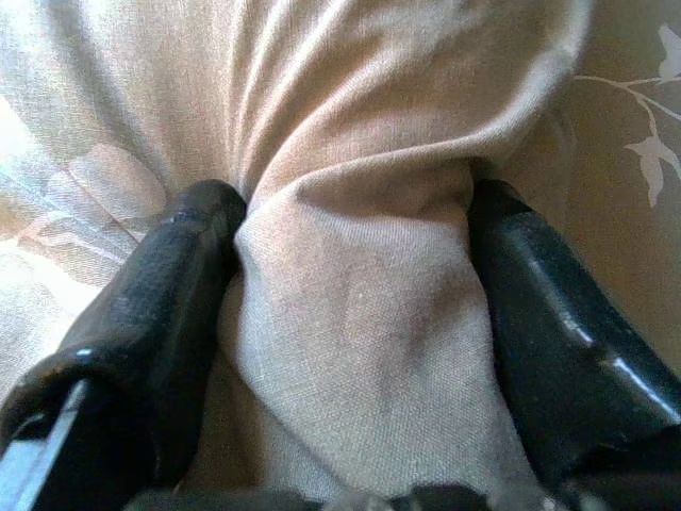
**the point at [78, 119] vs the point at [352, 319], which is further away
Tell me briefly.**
The more distant is the point at [78, 119].

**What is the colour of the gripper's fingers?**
The gripper's fingers are black.

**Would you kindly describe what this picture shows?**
The picture shows a close view of two dark, glossy gripper fingers pressing into beige cloth, which is gathered into creases between them and bears a pale leaf-like pattern towards the sides.

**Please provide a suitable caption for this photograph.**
A robotic gripper pinches a fold of patterned fabric.

